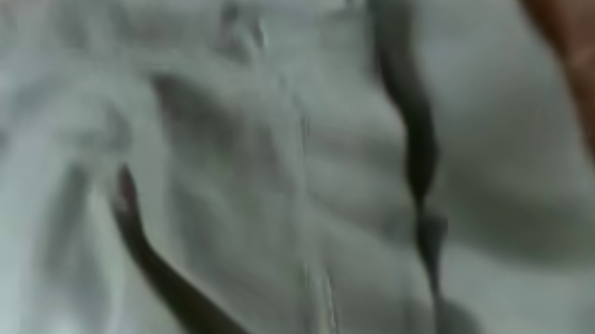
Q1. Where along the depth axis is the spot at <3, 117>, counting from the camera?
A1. Around 14.5 cm.

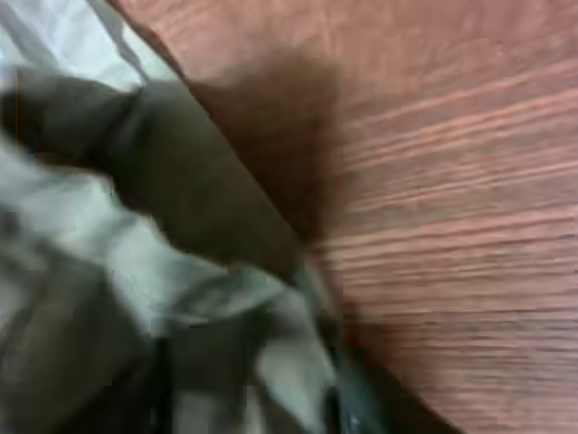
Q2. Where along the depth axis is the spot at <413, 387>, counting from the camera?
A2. Around 10.1 cm.

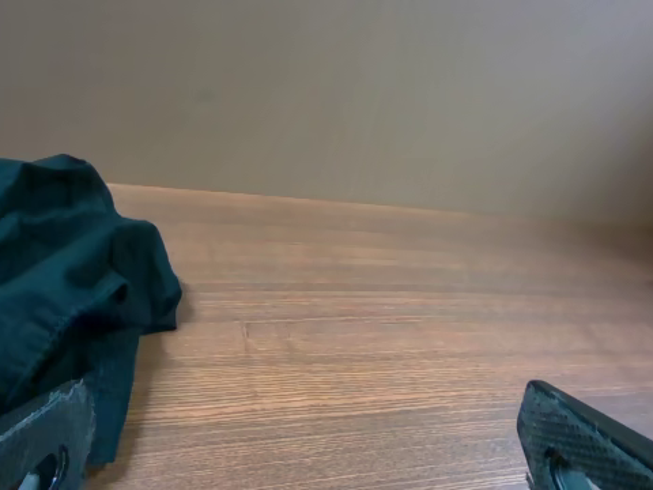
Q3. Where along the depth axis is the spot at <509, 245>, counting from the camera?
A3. Around 65.9 cm.

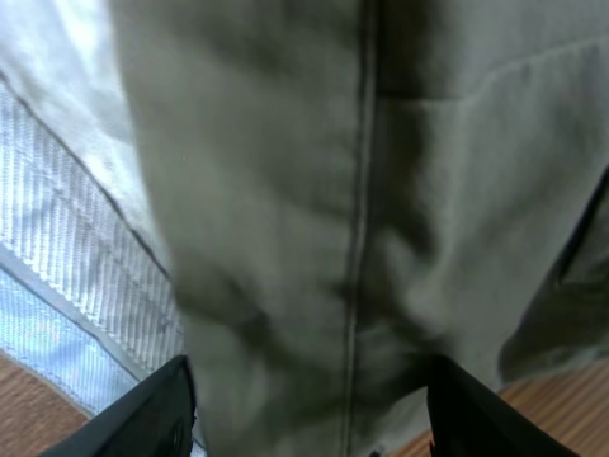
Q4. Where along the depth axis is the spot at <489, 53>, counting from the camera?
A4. Around 11.4 cm.

